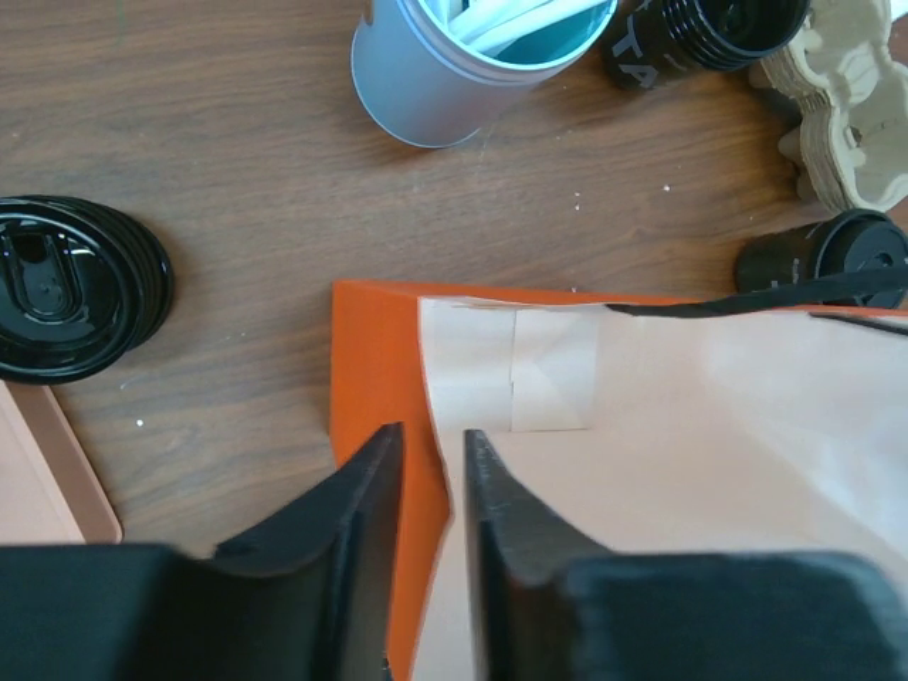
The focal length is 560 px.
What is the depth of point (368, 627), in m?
0.092
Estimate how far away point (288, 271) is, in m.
0.372
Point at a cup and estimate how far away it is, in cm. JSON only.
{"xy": [660, 41], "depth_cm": 34.8}
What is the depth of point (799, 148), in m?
0.459
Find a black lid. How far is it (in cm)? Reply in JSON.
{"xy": [87, 277], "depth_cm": 27.2}
